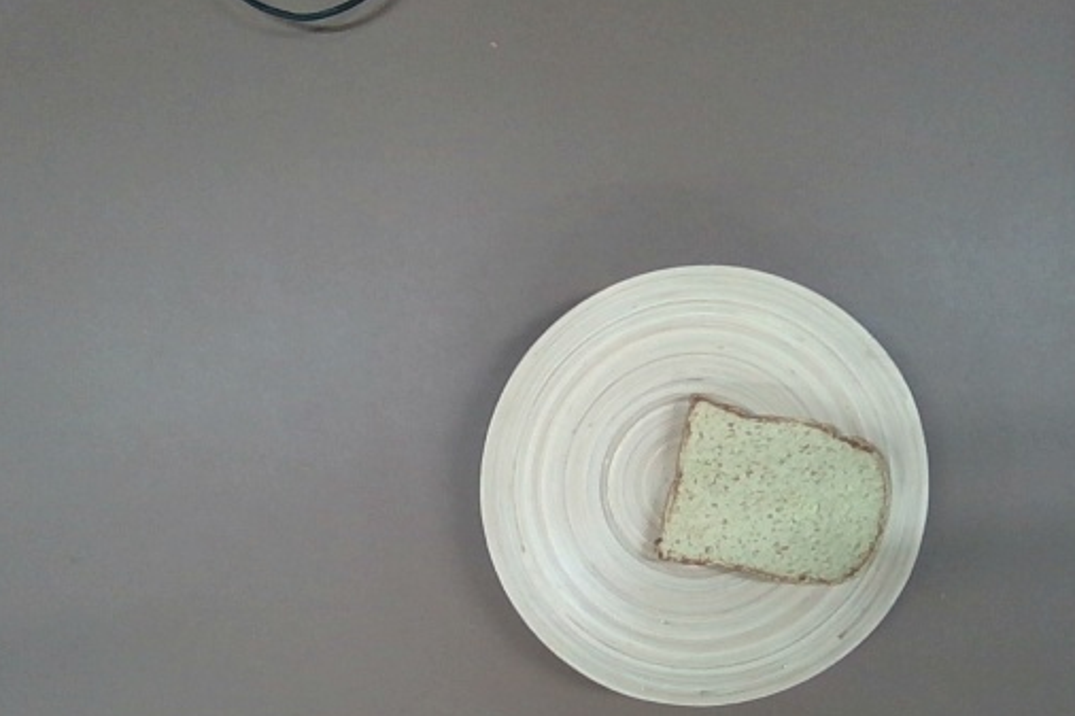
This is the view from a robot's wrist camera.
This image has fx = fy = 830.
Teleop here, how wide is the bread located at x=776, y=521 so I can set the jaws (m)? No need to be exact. 0.14 m
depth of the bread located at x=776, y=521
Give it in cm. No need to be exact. 56 cm or so.
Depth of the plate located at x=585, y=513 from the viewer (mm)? 587 mm, roughly.
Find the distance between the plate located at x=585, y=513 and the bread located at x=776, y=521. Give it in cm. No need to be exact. roughly 13 cm
